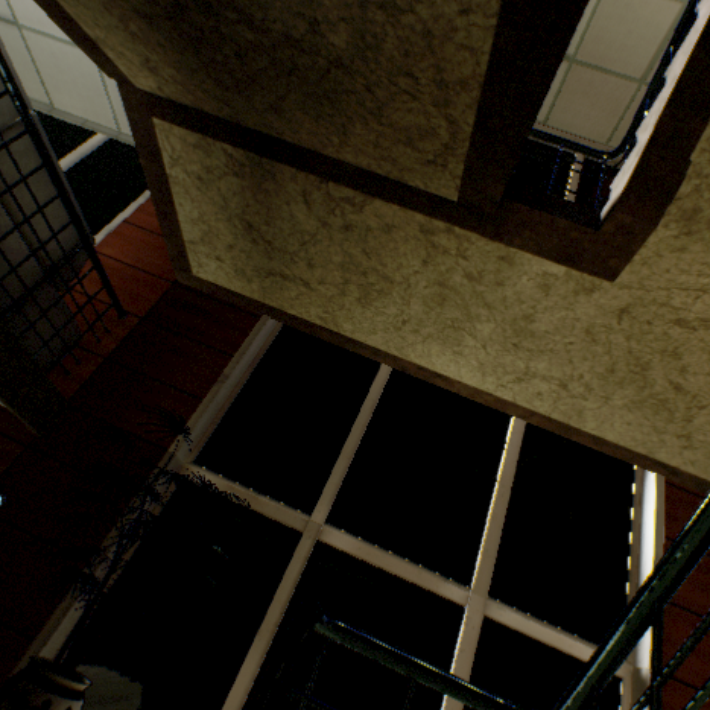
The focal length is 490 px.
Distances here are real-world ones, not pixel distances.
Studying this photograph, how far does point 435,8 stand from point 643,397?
3242mm

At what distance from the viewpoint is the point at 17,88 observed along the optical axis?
288cm

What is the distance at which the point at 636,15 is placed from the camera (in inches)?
230

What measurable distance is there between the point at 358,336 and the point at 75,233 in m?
2.45

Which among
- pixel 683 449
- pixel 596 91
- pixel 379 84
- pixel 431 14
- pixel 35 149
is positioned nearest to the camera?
pixel 431 14

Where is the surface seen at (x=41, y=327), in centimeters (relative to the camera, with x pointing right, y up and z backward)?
(-246, 23, -396)

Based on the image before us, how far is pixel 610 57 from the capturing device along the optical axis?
630 centimetres

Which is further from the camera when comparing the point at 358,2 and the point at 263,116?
the point at 263,116

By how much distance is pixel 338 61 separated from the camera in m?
1.99

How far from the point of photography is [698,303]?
9.26 ft

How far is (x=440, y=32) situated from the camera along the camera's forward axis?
1.59 metres

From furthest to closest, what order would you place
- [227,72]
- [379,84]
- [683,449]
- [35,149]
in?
[683,449], [35,149], [227,72], [379,84]

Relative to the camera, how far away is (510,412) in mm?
4510

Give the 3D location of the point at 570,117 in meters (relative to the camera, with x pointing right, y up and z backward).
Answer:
(3.31, 3.64, -7.10)

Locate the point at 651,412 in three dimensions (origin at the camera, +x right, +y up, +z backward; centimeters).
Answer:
(233, -45, -374)

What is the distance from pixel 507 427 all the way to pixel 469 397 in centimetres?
49

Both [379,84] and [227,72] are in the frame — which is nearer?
[379,84]

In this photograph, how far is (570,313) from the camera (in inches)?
129

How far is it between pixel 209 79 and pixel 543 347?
9.39 ft

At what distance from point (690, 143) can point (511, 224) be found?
0.99 metres

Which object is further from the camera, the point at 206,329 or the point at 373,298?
the point at 206,329

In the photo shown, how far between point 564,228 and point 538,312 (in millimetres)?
747

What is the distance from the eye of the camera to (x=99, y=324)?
15.3ft
